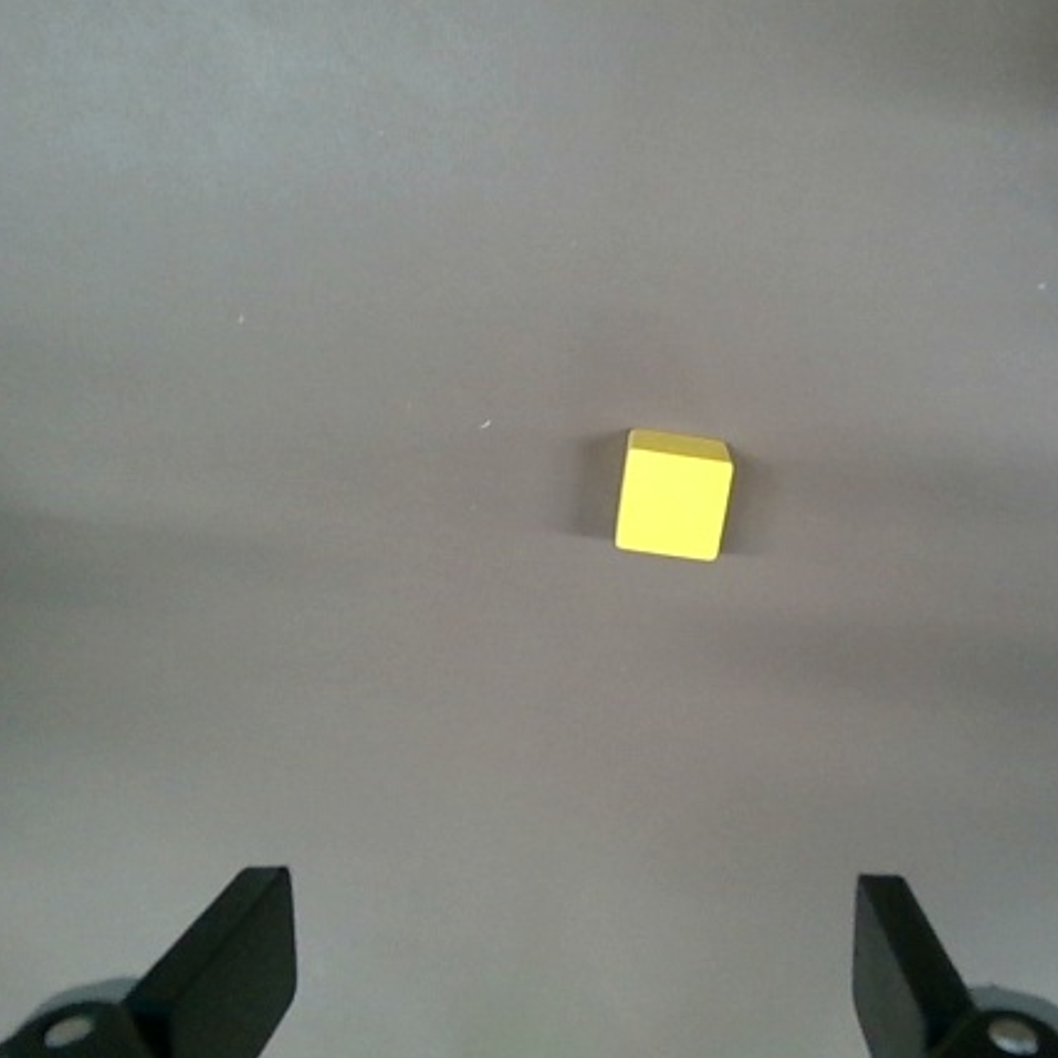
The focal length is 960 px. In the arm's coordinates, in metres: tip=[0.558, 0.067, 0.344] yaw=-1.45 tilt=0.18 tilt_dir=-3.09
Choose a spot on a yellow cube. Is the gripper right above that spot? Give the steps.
Yellow cube: at (676, 473)
Where the gripper would land: (624, 488)
Error right in the picture ≈ 0.025 m
Error up in the picture ≈ 0.006 m
Picture right, in the arm's axes = (cos(yaw), sin(yaw)) = (cos(-1.45), sin(-1.45)) = (0.121, -0.993)
Picture up, in the arm's axes = (-sin(yaw), cos(yaw)) = (0.993, 0.121)
Move = error right · picture right + error up · picture up = 0.025 · (0.121, -0.993) + 0.006 · (0.993, 0.121) = (0.009, -0.024) m
Target = tip + move = (0.558, 0.067) + (0.009, -0.024) = (0.567, 0.043) m
Length of the move = √(0.009² + (-0.024)²) = 0.026 m
Lined up (within 0.02 m)? 0.026 ≥ 0.02, so no
